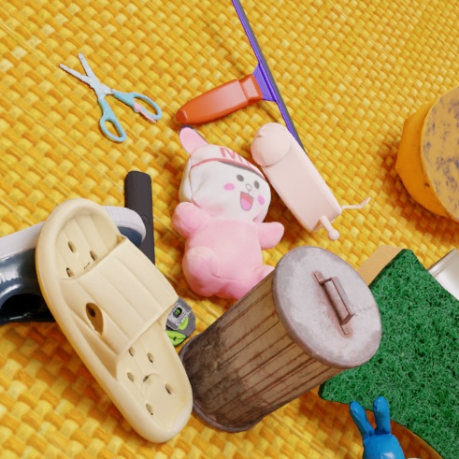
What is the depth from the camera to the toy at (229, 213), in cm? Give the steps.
Edges: (223, 146), (209, 297)
Physical size across the view ≈ 18.0 cm
Size in pixels = sqrt((223 - 209)^2 + (297 - 146)^2) = 152 px
Focal length ≈ 860 px
Depth = focal length * physical size / size in pixels = 860 * 18.0 / 152 = 101.8 cm
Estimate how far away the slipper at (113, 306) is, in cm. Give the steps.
Edges: (49, 213), (190, 418)
Physical size across the view ≈ 23.8 cm
Size in pixels = sqrt((190 - 49)^2 + (418 - 213)^2) = 249 px
Depth = focal length * physical size / size in pixels = 860 * 23.8 / 249 = 82.2 cm
